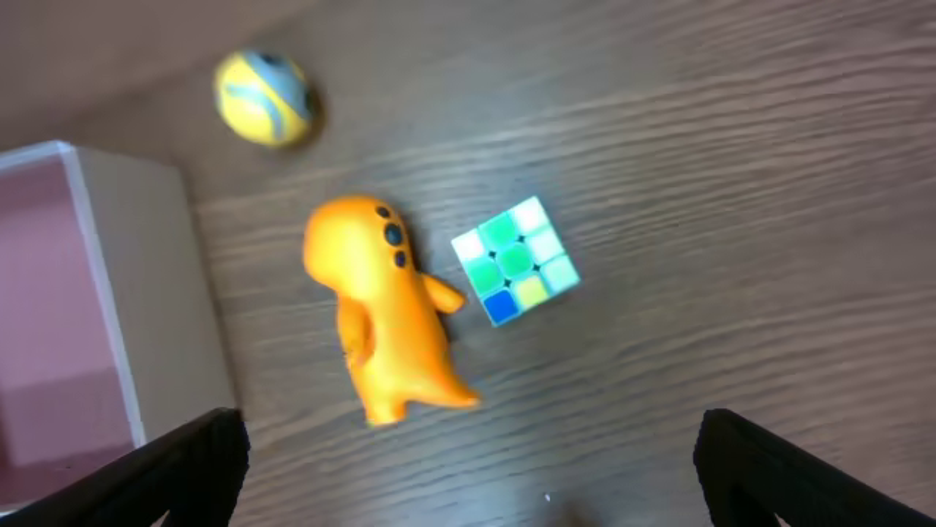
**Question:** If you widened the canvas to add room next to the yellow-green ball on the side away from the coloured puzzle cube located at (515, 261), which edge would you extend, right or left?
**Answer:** Left

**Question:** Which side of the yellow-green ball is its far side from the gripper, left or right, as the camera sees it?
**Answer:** Left

